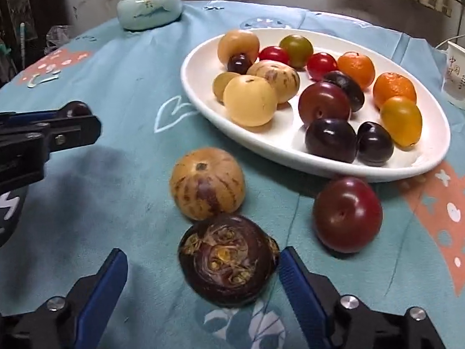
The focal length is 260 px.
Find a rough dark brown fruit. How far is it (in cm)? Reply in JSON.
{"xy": [229, 259], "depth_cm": 10.8}
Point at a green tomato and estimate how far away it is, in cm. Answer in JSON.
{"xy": [298, 48], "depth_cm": 23.1}
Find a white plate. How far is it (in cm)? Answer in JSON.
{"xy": [291, 152], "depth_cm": 12.9}
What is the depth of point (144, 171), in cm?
17.9
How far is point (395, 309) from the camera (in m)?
0.098
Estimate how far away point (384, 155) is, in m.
0.142
